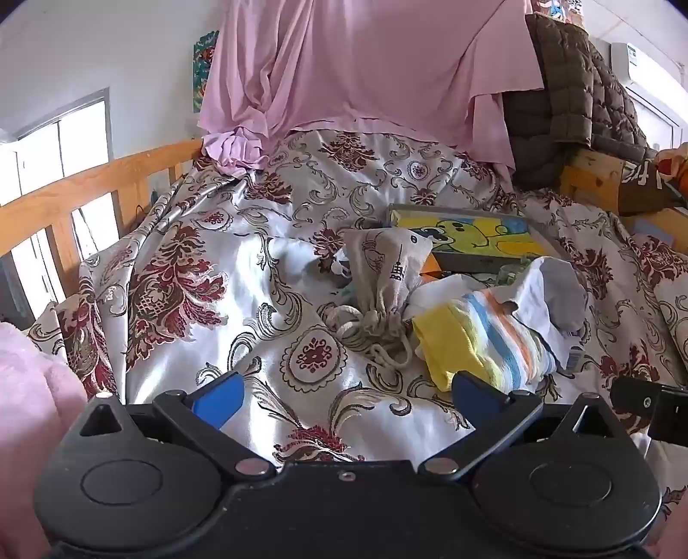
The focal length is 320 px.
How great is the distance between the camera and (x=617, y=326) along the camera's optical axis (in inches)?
13.83

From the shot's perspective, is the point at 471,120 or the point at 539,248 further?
the point at 471,120

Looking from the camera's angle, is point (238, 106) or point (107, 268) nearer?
point (107, 268)

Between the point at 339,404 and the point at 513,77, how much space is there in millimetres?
1051

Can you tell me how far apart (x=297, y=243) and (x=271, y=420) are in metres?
0.26

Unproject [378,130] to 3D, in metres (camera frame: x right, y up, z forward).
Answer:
(0.090, 0.494, 0.865)

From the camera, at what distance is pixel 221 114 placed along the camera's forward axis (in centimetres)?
101.2

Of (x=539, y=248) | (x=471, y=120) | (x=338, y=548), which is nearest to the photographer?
(x=338, y=548)

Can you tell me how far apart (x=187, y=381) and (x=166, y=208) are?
1.444 feet

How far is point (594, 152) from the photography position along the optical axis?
2.127ft

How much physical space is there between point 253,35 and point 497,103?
0.93 m

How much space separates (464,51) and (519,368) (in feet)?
4.13

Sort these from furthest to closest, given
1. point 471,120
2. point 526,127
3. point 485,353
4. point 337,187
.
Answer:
point 471,120 → point 526,127 → point 337,187 → point 485,353

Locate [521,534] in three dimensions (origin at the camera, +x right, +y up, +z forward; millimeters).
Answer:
(29, -40, 37)

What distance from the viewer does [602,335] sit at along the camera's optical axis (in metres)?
0.36

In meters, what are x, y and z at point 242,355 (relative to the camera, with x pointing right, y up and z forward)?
(-0.104, -0.059, 0.301)

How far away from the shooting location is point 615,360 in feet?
1.03

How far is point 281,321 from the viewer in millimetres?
359

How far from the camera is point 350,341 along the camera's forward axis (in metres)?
0.33

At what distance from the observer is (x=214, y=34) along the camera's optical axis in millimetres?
894

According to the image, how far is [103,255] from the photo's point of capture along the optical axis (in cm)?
34.2

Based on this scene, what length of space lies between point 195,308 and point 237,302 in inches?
1.93

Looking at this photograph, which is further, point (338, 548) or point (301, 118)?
point (301, 118)
